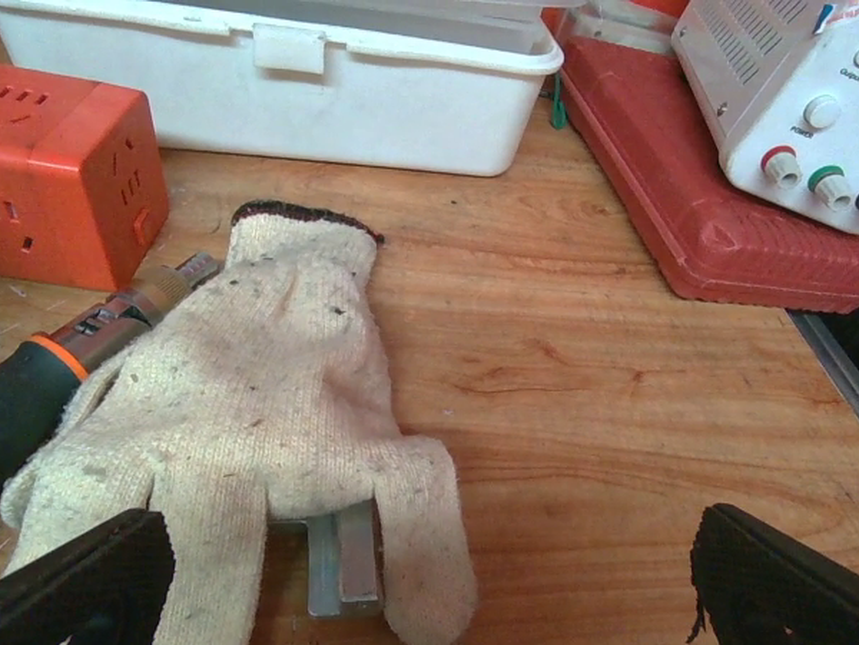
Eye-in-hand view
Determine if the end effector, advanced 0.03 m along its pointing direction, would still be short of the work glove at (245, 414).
Yes

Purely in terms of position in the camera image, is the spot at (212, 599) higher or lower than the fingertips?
Lower

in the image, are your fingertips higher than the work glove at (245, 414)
No

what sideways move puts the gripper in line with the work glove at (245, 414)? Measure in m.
Left 0.051 m

